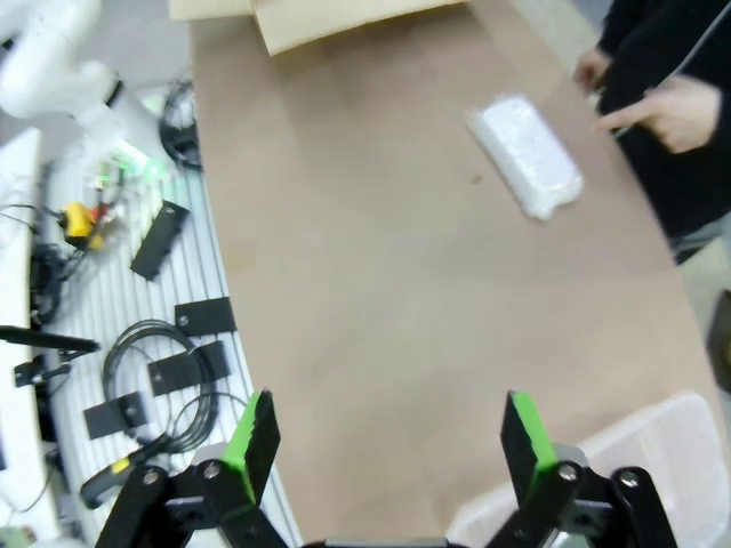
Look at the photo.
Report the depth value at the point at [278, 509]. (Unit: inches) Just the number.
23.2
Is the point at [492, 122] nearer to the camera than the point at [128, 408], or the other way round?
point at [492, 122]
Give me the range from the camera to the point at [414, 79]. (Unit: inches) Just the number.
22.6
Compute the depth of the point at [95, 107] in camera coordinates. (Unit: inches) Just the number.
22.3
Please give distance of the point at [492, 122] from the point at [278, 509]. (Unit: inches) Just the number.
25.9
